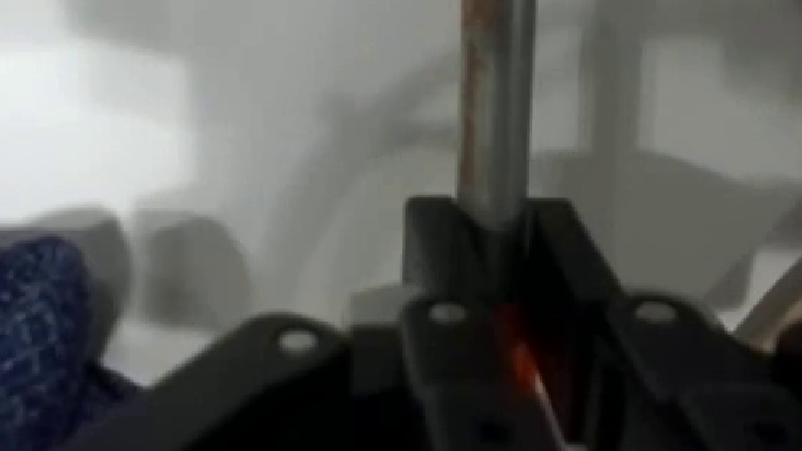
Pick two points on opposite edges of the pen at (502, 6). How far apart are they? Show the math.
Real size ~ 1.1 cm
Edges: (462, 5), (535, 8)
Apparent size = sqrt((535 - 462)**2 + (8 - 5)**2) = 73 px
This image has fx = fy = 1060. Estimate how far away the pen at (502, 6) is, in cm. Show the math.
Distance = focal length * real size / apparent size = 1060 * 1.1 / 73 = 16.0 cm
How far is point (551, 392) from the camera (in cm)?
14.7
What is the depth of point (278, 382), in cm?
11.3
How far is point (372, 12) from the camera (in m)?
0.227
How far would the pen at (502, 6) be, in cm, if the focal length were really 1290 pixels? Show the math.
Distance = focal length * real size / apparent size = 1290 * 1.1 / 73 = 19.4 cm
